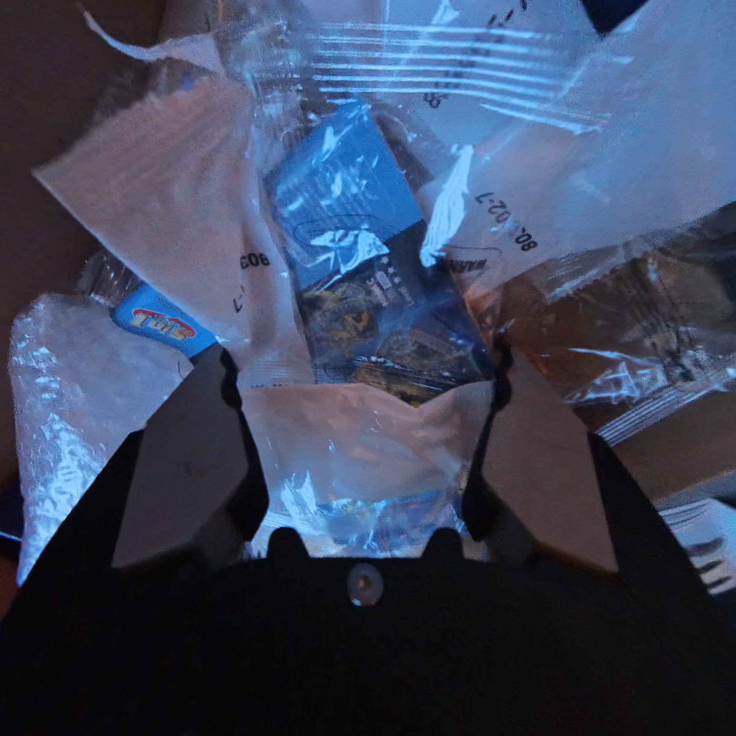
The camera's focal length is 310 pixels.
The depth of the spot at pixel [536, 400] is four inches.
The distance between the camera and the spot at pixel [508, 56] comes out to three inches.
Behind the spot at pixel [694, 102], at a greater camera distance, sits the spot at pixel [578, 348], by two inches.
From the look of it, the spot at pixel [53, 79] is three inches from the camera.
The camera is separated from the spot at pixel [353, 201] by four inches.
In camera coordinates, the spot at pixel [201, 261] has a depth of four inches.
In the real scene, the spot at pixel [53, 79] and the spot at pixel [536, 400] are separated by six inches, point to point.
